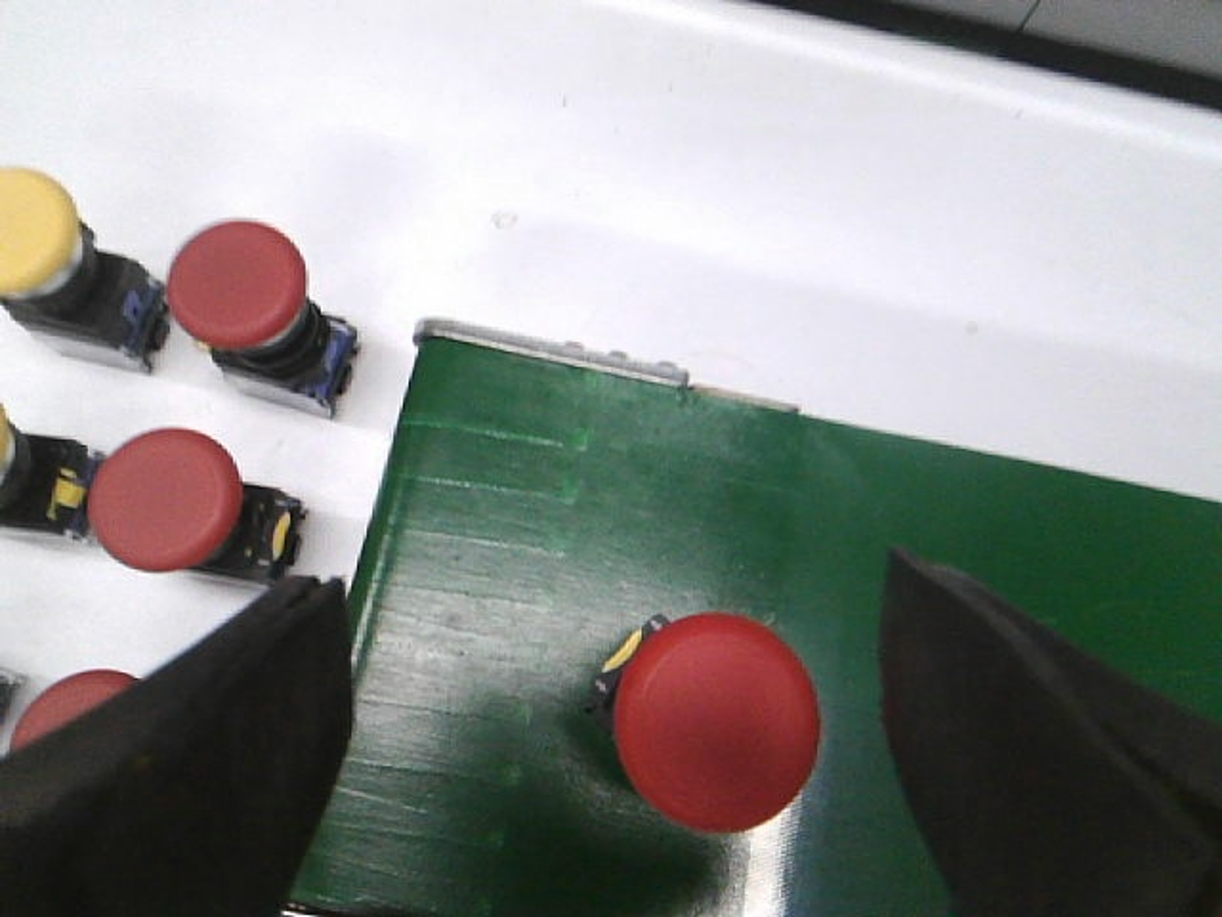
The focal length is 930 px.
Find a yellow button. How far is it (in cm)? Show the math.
Position in the image: (35, 230)
Opposite edges: (43, 174), (43, 295)
Apparent size = 295 - 174 = 121 px
Actual size ≈ 3.3 cm
Depth = focal length × actual size / apparent size = 930 × 3.3 / 121 = 25.4 cm
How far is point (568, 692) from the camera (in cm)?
24.2
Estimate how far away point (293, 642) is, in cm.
9.7
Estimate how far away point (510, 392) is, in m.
0.263
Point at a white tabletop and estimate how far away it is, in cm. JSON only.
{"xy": [802, 213], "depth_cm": 36.3}
